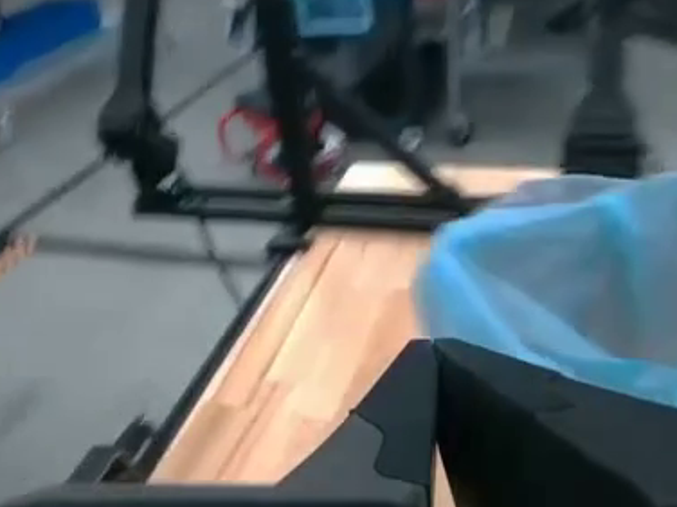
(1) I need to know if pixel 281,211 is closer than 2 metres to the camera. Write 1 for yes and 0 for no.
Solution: 1
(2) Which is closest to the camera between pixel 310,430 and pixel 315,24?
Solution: pixel 310,430
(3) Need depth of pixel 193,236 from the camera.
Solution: approximately 2.35 metres
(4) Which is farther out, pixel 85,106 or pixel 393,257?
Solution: pixel 85,106
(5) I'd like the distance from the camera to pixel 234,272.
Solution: approximately 2.11 metres
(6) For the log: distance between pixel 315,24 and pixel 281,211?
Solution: approximately 1.96 metres
